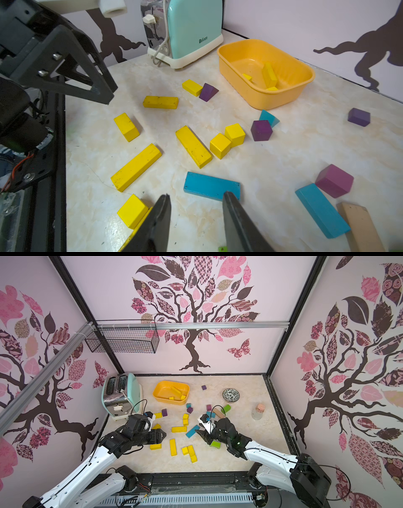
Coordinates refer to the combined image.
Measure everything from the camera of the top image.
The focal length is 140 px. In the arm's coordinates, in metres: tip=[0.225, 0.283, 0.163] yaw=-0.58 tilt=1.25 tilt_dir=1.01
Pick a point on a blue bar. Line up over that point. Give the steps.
Blue bar: at (211, 185)
Spot straight below the gripper: (202, 238)
Gap right in the image ≈ 0.017 m
Gap up in the image ≈ 0.064 m
Image right, in the arm's axes = (cos(yaw), sin(yaw)) = (cos(-0.58), sin(-0.58)) = (0.836, -0.548)
Image up, in the arm's axes = (-sin(yaw), cos(yaw)) = (0.548, 0.836)
Move = gap right · image right + gap up · image up = 0.017 · (0.836, -0.548) + 0.064 · (0.548, 0.836) = (0.049, 0.044) m
Goal = tip + move = (0.225, 0.283) + (0.049, 0.044) = (0.274, 0.327) m
Length of the move = √(0.049² + 0.044²) = 0.066 m
Lined up to begin with (within 0.02 m)? 0.066 ≥ 0.02, so no
